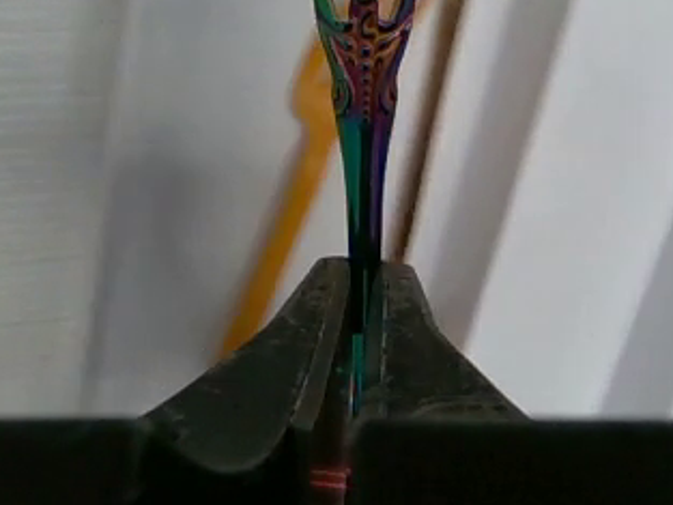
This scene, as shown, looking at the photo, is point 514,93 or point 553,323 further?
point 553,323

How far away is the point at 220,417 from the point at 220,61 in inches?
5.93

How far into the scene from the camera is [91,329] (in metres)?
0.242

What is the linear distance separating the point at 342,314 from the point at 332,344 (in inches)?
0.48

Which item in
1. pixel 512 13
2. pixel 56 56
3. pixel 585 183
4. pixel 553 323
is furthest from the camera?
pixel 553 323

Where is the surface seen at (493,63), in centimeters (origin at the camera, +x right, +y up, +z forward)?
(4.5, 5.4, 23.5)

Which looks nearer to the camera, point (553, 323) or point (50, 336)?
point (50, 336)

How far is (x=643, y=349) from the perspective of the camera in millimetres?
290

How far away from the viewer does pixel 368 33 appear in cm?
12.1

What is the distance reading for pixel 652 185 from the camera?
10.53 inches

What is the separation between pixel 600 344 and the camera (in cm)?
29.2

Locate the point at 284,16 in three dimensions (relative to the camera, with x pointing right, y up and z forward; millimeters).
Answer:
(-13, 61, 215)

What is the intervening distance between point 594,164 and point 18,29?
16.8 centimetres

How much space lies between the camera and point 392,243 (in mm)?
252

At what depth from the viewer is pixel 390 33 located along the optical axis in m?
0.121

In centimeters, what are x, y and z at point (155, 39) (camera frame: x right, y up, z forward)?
(-4.5, 5.3, 21.1)

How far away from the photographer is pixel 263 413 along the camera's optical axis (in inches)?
3.28

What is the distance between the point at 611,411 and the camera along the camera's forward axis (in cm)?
30.3

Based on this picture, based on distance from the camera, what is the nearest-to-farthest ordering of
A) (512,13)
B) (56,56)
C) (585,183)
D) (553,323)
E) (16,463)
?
(16,463) → (56,56) → (512,13) → (585,183) → (553,323)

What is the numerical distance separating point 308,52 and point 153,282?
3.03 inches

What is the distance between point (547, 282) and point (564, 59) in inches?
2.94

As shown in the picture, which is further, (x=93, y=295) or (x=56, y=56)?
(x=93, y=295)

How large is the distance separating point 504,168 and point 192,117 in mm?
87
